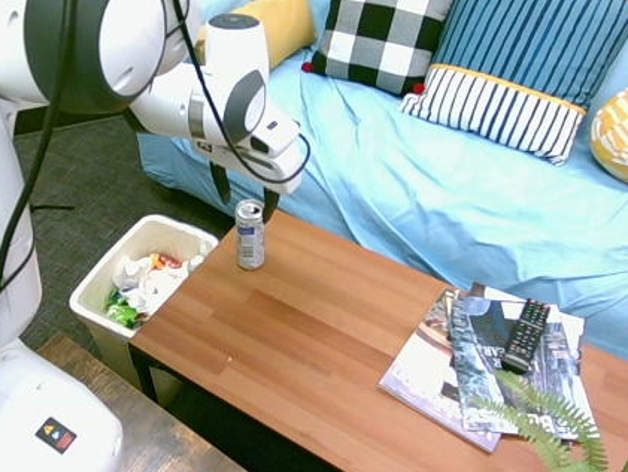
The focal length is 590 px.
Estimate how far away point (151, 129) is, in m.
0.777
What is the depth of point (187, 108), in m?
0.735
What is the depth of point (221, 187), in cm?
101.3
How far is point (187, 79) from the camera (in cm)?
73.8
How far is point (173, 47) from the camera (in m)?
0.523
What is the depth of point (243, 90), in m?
0.731
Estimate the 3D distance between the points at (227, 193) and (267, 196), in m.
0.106
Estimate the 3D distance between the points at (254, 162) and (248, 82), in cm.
17.8
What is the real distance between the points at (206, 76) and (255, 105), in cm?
7.2
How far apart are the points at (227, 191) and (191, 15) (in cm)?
51.6
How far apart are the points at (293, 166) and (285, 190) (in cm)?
4.0
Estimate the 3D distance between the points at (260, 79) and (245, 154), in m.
0.164
